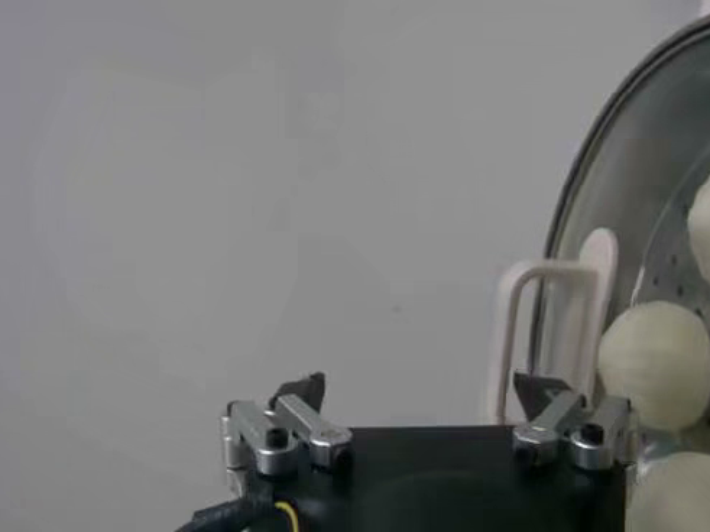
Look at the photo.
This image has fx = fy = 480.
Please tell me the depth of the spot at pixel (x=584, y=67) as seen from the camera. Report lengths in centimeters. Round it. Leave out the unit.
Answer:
54
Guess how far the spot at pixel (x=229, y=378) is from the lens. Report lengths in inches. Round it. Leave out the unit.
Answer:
23
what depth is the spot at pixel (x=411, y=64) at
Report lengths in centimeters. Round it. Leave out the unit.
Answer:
55
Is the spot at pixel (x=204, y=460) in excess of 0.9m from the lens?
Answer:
Nope.
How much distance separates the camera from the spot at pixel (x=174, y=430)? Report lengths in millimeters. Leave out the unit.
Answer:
604
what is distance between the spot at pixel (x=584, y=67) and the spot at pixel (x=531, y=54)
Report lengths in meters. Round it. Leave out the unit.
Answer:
0.07
